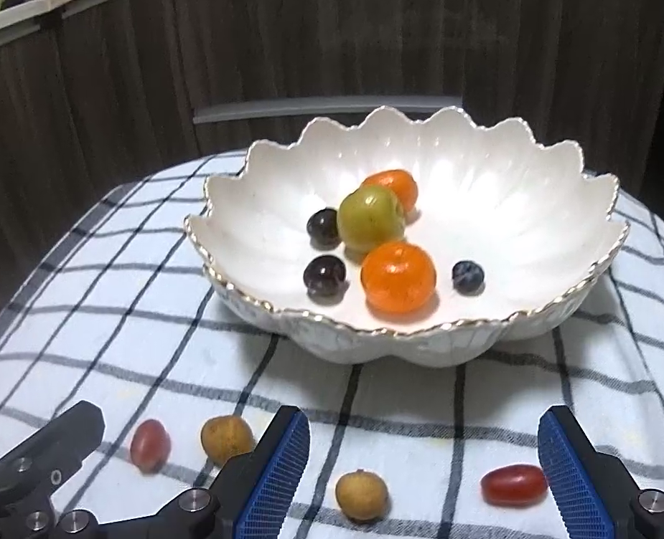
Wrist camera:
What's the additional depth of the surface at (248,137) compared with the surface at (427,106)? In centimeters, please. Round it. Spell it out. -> Thirteen centimetres.
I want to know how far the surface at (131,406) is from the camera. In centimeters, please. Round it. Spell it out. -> Twenty-four centimetres.
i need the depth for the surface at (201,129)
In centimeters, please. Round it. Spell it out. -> Ninety-six centimetres.
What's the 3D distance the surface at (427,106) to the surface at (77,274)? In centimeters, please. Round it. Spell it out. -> Seventy centimetres.
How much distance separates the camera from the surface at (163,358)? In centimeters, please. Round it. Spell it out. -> Twenty-seven centimetres.
